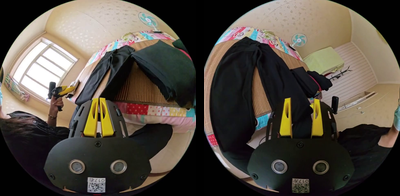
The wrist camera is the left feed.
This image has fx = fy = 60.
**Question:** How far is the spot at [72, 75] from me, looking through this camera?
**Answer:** 1.64 meters

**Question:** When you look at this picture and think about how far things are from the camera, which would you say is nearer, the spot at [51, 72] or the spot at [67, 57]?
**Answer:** the spot at [51, 72]

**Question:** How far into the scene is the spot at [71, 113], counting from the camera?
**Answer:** 1.81 meters

